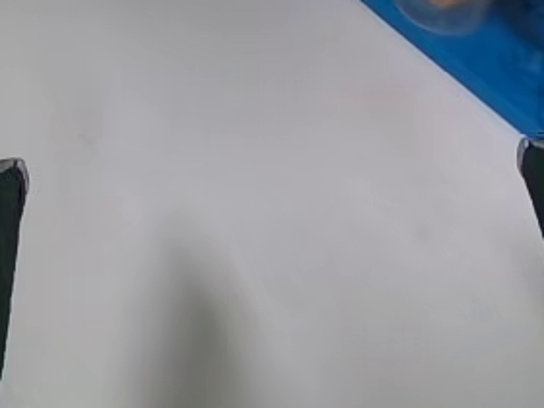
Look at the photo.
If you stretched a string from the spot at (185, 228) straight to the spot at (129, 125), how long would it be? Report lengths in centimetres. 3.4 cm.
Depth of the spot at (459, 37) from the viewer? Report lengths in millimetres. 231 mm.
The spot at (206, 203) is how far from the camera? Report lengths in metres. 0.183 m.
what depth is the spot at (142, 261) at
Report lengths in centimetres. 17.1 cm.
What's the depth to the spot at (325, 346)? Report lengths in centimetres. 16.7 cm.
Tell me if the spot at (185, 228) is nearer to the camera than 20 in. Yep.
